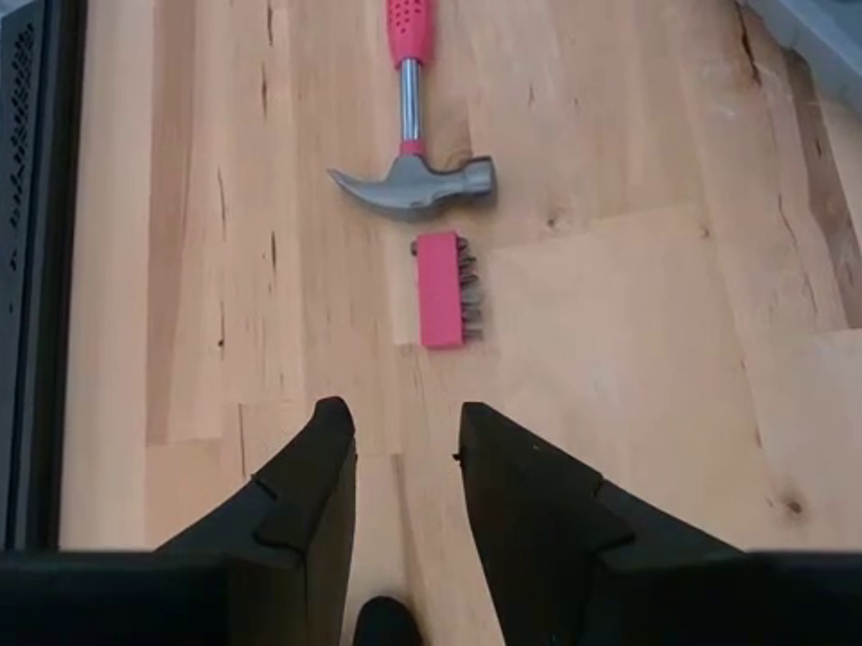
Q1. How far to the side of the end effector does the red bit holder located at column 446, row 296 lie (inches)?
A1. About 0.9 inches to the right.

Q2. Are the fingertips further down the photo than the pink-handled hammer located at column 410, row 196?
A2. Yes.

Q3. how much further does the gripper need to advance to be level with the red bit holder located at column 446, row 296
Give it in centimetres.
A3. The red bit holder located at column 446, row 296: 13.9 centimetres.

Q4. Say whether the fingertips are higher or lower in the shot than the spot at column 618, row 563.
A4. The fingertips are higher in the shot.

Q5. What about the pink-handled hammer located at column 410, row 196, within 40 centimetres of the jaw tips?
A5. yes

